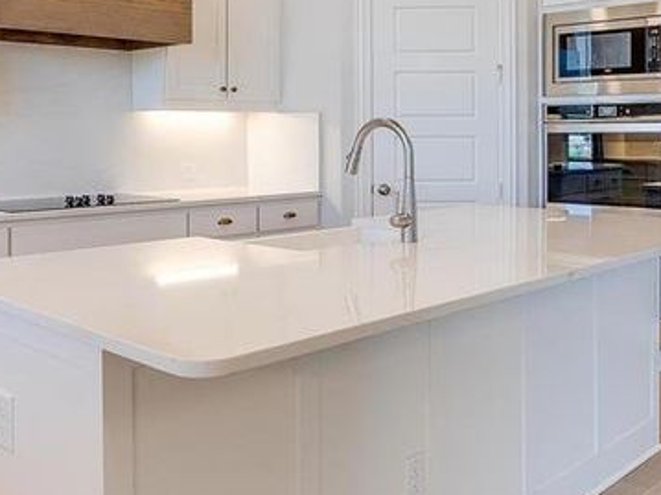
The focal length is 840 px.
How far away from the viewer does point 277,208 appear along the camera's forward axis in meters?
4.36

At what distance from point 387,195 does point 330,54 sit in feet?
2.71

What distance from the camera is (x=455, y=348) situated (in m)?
2.22

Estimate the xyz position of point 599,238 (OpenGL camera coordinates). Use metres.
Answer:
(0.79, 0.04, -2.56)

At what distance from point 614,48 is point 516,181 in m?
0.83

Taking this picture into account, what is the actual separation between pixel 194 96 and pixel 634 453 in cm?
252

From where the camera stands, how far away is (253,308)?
5.20 feet

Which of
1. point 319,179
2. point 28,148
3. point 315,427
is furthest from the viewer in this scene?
point 319,179

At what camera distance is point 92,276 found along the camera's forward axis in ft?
6.12

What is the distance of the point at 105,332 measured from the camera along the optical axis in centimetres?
138

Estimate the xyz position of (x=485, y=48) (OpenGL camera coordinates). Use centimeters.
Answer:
(81, 106, -439)

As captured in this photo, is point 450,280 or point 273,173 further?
point 273,173

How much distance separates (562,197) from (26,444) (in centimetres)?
339

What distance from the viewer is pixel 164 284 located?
5.90 ft

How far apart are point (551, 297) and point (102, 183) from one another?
248cm

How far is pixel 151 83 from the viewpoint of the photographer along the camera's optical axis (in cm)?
412

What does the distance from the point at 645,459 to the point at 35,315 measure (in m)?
2.42

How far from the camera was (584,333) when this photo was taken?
2.74 metres

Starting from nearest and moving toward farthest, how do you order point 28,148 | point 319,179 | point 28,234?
point 28,234 → point 28,148 → point 319,179

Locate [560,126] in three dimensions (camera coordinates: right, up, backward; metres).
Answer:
(1.20, 0.65, -4.42)

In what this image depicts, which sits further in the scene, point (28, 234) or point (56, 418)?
point (28, 234)

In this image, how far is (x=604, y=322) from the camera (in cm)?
284

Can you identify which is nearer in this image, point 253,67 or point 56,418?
point 56,418
